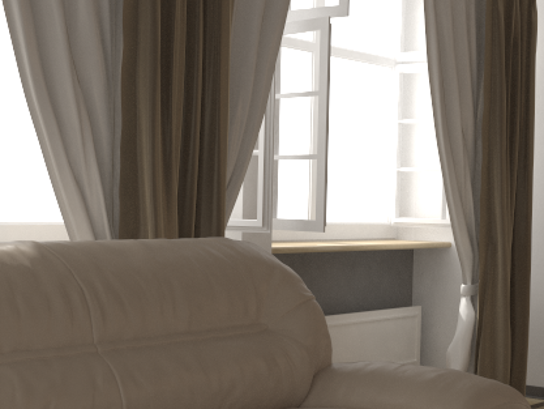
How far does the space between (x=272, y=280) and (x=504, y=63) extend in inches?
108

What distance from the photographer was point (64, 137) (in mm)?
3626

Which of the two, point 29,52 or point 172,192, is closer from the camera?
point 29,52

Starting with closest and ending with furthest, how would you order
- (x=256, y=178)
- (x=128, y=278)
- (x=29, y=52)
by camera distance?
(x=128, y=278) < (x=29, y=52) < (x=256, y=178)

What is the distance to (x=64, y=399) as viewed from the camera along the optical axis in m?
2.48

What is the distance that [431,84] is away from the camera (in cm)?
532

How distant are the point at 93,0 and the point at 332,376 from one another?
141 centimetres

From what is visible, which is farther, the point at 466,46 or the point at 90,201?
the point at 466,46

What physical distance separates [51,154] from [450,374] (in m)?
1.40

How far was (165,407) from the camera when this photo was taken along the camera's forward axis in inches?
107

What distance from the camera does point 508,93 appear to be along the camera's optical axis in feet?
18.6

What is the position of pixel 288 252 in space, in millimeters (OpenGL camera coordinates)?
(78, -221, -5272)

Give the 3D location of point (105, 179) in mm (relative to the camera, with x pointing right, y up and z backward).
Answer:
(-542, 80, -3776)

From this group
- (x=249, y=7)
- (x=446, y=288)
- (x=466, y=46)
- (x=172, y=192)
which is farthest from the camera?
(x=446, y=288)

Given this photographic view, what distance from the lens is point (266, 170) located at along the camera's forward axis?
183 inches

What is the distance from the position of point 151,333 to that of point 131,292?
11 cm

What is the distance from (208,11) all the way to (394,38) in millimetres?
2724

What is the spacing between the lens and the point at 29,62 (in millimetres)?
3479

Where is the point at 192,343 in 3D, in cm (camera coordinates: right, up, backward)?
(-20, -35, -289)

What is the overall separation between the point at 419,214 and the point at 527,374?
1.09 m

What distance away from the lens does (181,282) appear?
2.95m

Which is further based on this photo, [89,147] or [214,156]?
[214,156]

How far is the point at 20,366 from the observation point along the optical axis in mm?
2458
